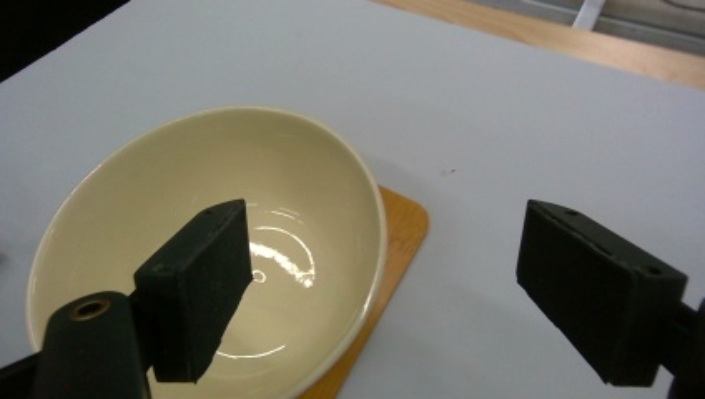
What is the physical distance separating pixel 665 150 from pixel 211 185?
0.882 feet

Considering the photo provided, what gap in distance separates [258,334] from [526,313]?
5.04 inches

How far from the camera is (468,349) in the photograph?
165 mm

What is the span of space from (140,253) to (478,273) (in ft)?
0.530

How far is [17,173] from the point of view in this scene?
0.234 m

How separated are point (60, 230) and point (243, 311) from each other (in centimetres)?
8.2

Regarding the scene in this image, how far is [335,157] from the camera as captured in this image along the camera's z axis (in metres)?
0.154

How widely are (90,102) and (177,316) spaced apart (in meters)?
0.281

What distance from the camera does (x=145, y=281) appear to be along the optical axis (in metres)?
0.063

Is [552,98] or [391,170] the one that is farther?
[552,98]

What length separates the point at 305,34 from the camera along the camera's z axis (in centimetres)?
30.6

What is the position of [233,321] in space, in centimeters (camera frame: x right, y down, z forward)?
(-5.7, 5.9, 17.3)

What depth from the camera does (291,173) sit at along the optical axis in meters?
0.176

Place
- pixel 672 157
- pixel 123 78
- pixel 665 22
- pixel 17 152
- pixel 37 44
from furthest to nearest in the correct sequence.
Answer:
pixel 665 22, pixel 37 44, pixel 123 78, pixel 17 152, pixel 672 157

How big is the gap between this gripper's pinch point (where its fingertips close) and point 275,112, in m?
0.076

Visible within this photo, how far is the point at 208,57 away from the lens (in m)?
0.294

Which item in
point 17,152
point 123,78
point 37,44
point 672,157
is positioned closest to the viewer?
point 672,157

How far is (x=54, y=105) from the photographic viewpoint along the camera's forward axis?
0.270 meters

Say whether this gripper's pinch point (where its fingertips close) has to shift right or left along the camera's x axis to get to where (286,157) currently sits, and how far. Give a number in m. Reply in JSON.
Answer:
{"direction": "left", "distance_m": 0.039}

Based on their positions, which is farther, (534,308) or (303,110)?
(303,110)

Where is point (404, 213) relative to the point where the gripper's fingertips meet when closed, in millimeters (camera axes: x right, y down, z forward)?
(20, 2, 88)

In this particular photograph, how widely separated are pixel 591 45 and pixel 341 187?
288 millimetres

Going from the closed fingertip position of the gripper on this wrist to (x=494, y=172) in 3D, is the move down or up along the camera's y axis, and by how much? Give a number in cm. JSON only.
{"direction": "up", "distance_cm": 2.3}

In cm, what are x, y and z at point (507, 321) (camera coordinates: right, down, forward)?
(7.4, 5.8, 17.1)

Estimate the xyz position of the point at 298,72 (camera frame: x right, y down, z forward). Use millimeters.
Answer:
(-41, -98, 279)

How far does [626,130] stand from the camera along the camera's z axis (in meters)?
0.233

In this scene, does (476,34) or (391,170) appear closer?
(391,170)
